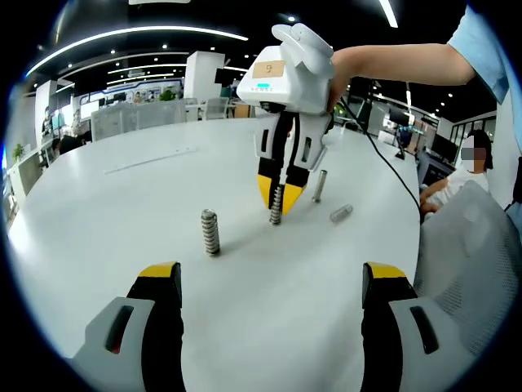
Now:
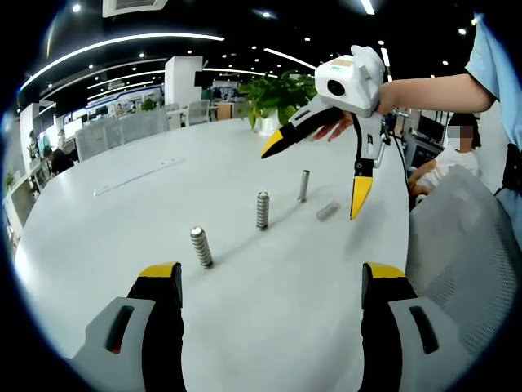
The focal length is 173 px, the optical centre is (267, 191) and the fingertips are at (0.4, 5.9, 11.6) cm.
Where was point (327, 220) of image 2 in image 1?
[339, 222]
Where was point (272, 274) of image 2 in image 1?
[281, 270]
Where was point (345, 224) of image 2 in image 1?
[356, 228]
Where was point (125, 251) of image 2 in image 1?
[129, 232]
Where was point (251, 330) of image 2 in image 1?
[252, 325]
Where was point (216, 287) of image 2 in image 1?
[221, 277]
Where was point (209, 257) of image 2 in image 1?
[216, 244]
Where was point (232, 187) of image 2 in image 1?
[247, 180]
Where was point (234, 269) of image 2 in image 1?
[242, 259]
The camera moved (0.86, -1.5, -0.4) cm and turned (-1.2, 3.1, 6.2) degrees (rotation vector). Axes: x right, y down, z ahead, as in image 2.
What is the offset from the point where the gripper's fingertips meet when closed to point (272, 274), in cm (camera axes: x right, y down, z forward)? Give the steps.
Match in image 1: (281, 270)
Lens distortion: too large to triangulate
Estimated depth: about 18.3 cm
Right of the camera: about 0.6 cm
Down from the camera: about 9.6 cm
Offset = (right, down, depth) - fingertips = (0.6, 9.6, 18.3) - (0.4, 5.9, 11.6) = (0.2, 3.7, 6.7) cm
Would the fingertips close on that exact spot? no
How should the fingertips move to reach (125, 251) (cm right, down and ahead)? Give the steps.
Match in image 1: (129, 232)
Lens distortion: too large to triangulate
Estimated depth: about 17.8 cm
Right of the camera: about -21.0 cm
Down from the camera: about 8.8 cm
Offset = (right, down, depth) - fingertips = (-21.0, 8.8, 17.8) - (0.4, 5.9, 11.6) = (-21.4, 2.9, 6.2) cm
Would the fingertips close on that exact spot? no
